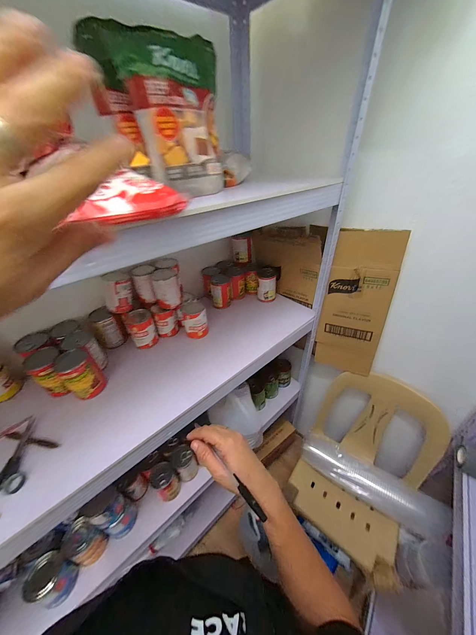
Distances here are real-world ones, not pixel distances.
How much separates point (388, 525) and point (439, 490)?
0.28 m

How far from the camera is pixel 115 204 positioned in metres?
0.25

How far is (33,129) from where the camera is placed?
9.7cm

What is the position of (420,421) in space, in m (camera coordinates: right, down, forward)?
(0.657, 0.373, 0.800)

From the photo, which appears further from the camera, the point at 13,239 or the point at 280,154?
the point at 280,154

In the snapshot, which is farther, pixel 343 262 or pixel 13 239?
pixel 343 262

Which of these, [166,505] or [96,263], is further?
[166,505]

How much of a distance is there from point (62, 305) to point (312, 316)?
812 millimetres

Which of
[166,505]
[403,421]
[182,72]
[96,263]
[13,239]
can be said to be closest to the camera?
[13,239]

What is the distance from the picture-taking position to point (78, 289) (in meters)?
0.70

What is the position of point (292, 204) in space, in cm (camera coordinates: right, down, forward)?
(11.7, -24.0, 47.3)

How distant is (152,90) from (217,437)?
0.49 m

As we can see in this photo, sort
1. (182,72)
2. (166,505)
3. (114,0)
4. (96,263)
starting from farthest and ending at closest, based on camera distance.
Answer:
(166,505) → (114,0) → (182,72) → (96,263)

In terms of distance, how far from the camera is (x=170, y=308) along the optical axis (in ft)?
2.26

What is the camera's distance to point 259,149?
726 millimetres

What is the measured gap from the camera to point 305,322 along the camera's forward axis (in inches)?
30.25

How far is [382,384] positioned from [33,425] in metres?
1.08

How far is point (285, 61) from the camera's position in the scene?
1.915ft

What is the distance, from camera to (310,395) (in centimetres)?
117.9

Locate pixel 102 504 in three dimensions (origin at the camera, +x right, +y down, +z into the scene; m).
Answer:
(-0.403, 0.556, 0.662)

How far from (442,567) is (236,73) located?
1495mm

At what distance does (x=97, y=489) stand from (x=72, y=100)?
0.58 meters

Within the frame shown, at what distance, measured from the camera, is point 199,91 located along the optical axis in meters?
0.36
